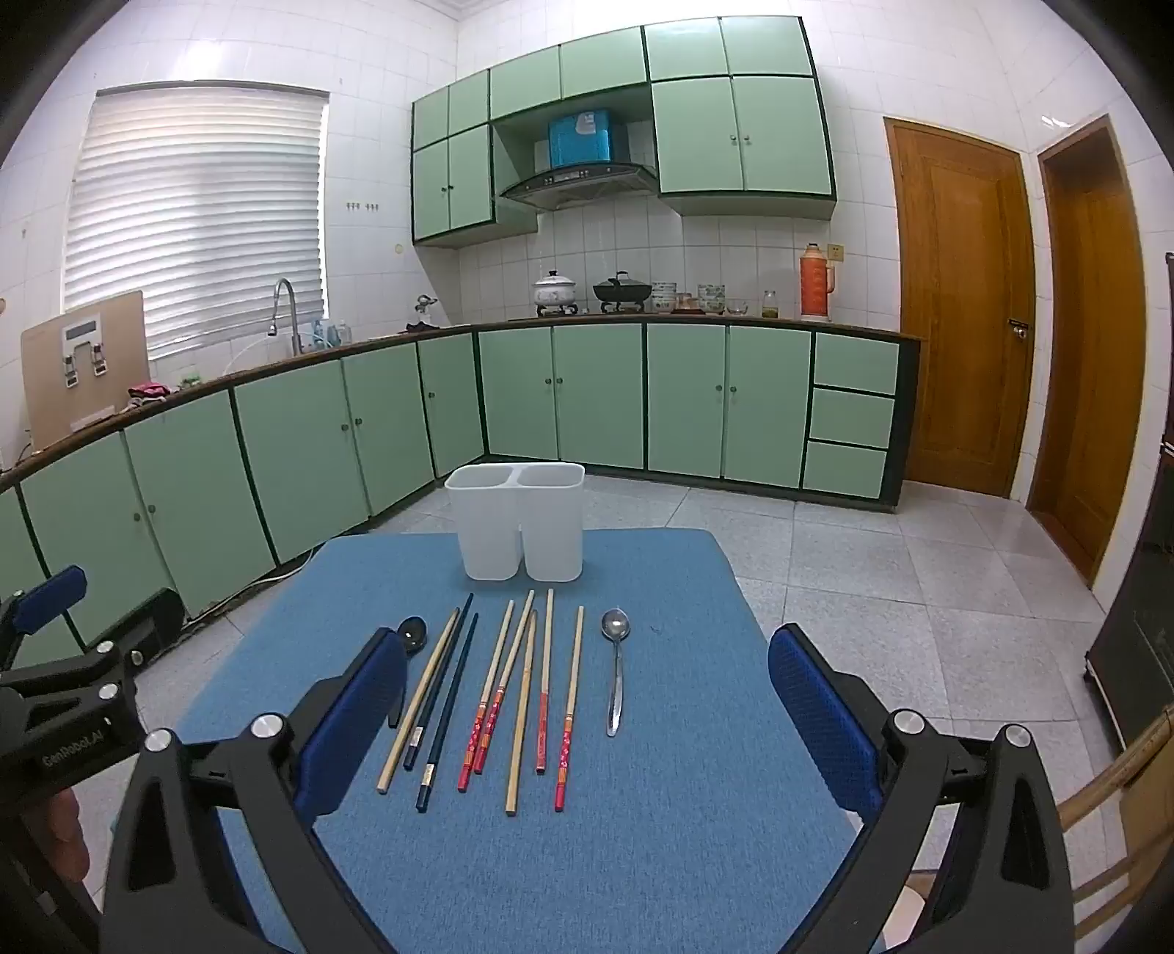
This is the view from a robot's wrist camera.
Input: Set the gripper width for the white plastic two-compartment holder near x=511, y=511: how wide is it in centimeters? Digits only.
Output: 13.9
Input: From the white plastic two-compartment holder near x=511, y=511, how far is the silver spoon near x=613, y=624 in centimeters? Digits only.
Output: 16.2
Input: Distance of the silver spoon near x=613, y=624 from the lens in centimeters? Digits only.
Output: 42.5
